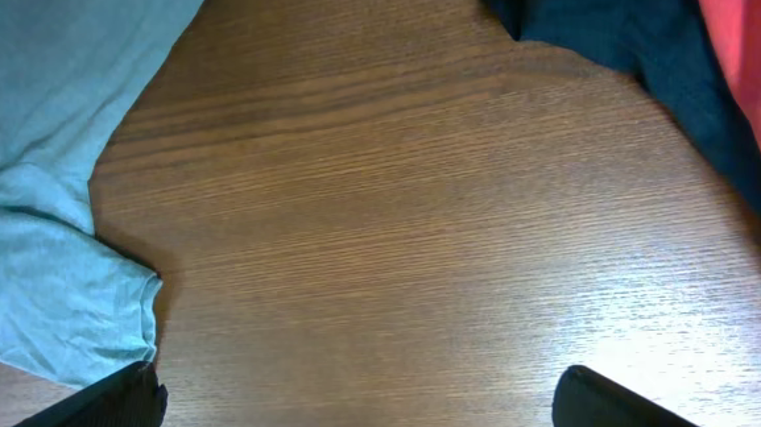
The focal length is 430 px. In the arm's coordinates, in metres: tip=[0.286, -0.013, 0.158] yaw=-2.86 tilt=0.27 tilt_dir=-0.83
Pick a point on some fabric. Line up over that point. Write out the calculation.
Fabric: pixel (52, 58)
Spot straight below the gripper: (393, 235)
Gap right in the picture: about -0.214 m
Gap up in the picture: about 0.108 m
Picture right, in the arm's axes = (cos(yaw), sin(yaw)) = (cos(-2.86), sin(-2.86)) = (-0.961, -0.278)
Picture up, in the arm's axes = (-sin(yaw), cos(yaw)) = (0.278, -0.961)
Move = gap right * picture right + gap up * picture up = -0.214 * (-0.961, -0.278) + 0.108 * (0.278, -0.961) = (0.236, -0.044) m
Goal = tip + move = (0.286, -0.013) + (0.236, -0.044) = (0.522, -0.057) m
Length of the move = sqrt(0.236^2 + (-0.044)^2) = 0.240 m
Lined up already (within 0.02 m)? 0.240 >= 0.02, so no
